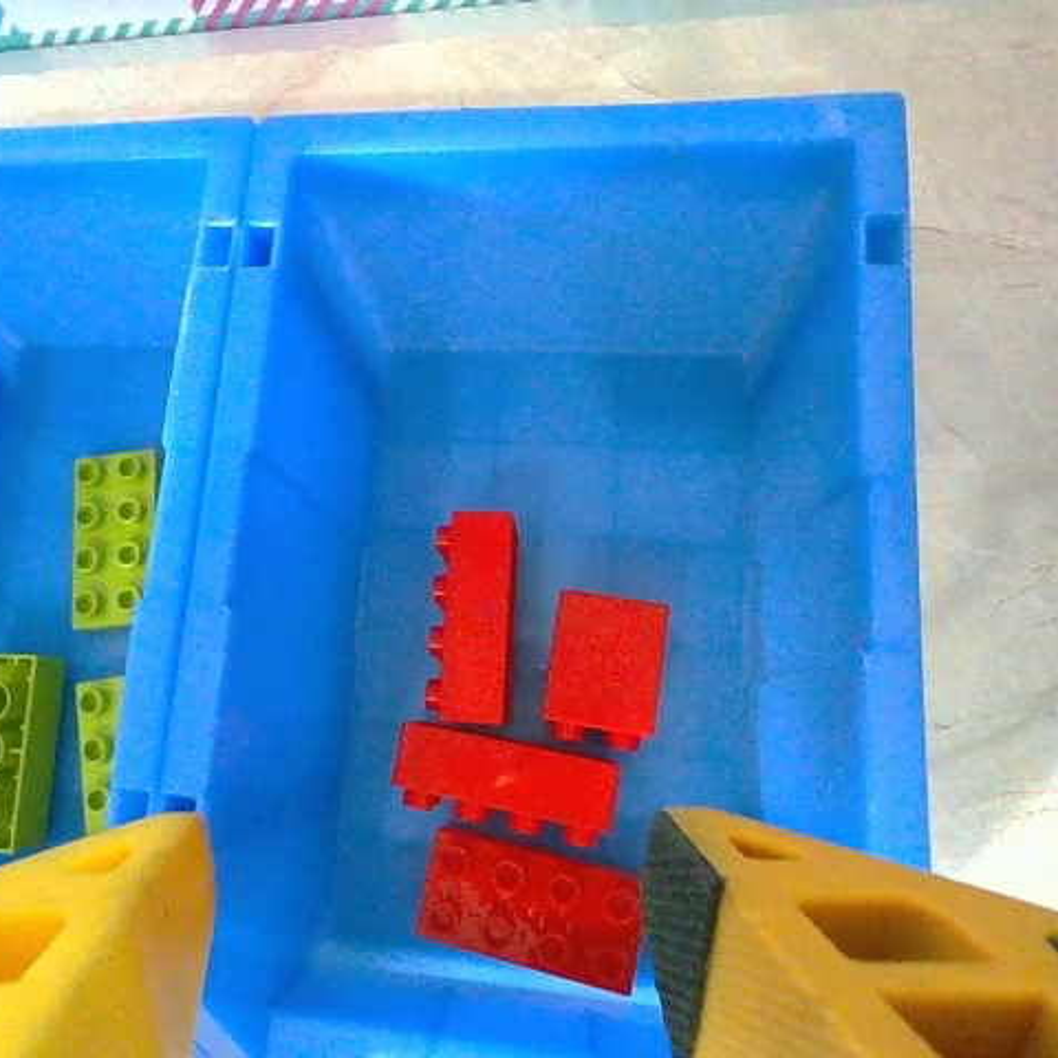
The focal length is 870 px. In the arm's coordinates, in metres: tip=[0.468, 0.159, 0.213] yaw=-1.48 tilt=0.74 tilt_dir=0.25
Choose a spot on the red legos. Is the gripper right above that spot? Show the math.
Red legos: at (525, 761)
Going straight down, the gripper lands at: (507, 804)
Error right in the image ≈ 0.006 m
Error up in the image ≈ 0.011 m
Image right, in the arm's axes = (cos(yaw), sin(yaw)) = (cos(-1.48), sin(-1.48)) = (0.091, -0.996)
Image up, in the arm's axes = (-sin(yaw), cos(yaw)) = (0.996, 0.091)
Move = error right * image right + error up * image up = 0.006 * (0.091, -0.996) + 0.011 * (0.996, 0.091) = (0.012, -0.005) m
Target = tip + move = (0.468, 0.159) + (0.012, -0.005) = (0.480, 0.154) m
Length of the move = sqrt(0.012^2 + (-0.005)^2) = 0.013 m
Lined up (within 0.02 m)? 0.013 < 0.02, so yes
